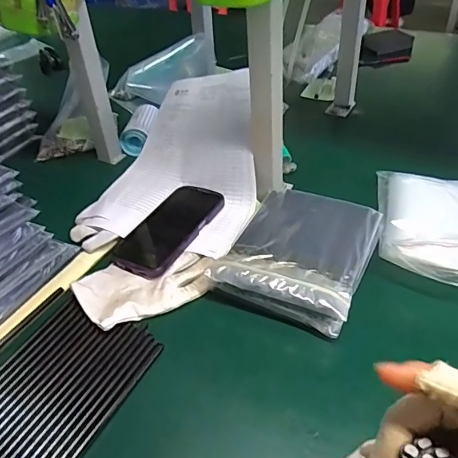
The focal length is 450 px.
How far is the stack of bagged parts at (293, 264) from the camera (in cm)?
52.9
